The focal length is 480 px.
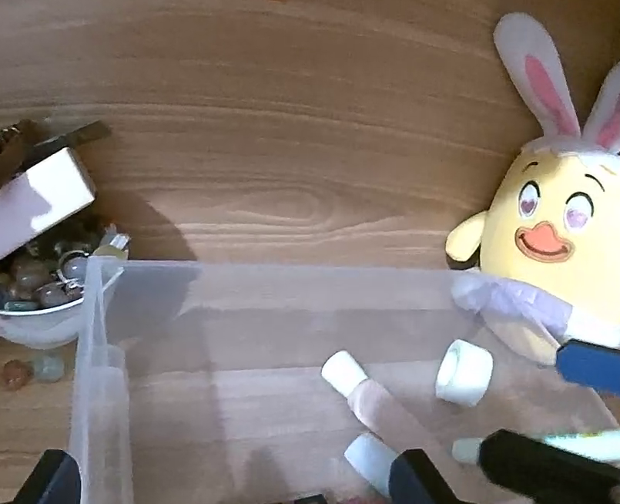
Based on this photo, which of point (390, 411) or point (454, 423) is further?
point (454, 423)

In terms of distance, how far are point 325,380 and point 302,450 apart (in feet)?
0.194

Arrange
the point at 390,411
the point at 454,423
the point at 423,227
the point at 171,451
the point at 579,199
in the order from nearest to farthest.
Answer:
the point at 171,451 → the point at 390,411 → the point at 454,423 → the point at 579,199 → the point at 423,227

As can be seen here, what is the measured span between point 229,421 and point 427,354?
0.157m

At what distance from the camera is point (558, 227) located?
312 mm

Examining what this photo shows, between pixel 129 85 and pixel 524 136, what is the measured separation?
0.333 metres

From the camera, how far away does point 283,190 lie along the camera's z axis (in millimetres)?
352

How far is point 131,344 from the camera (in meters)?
0.247

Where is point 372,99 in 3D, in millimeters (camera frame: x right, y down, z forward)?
(48, -114, 338)

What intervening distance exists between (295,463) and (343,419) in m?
0.046

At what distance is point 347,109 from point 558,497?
28.7cm

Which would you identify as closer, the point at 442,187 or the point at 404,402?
the point at 404,402

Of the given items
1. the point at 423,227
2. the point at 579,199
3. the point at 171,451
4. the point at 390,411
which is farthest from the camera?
the point at 423,227

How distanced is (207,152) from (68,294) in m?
0.140

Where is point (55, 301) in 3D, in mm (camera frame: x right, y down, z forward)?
(-131, 23, 219)

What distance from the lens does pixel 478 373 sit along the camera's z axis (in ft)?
0.915

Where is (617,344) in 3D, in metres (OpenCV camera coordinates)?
(0.219, 0.053, 0.278)

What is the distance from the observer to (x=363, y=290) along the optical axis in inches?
10.91

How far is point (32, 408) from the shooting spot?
0.711 ft

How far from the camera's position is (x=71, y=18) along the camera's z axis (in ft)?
0.780

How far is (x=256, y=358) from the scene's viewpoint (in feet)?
0.922

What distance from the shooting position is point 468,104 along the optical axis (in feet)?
1.194

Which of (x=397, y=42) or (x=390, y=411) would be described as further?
(x=397, y=42)
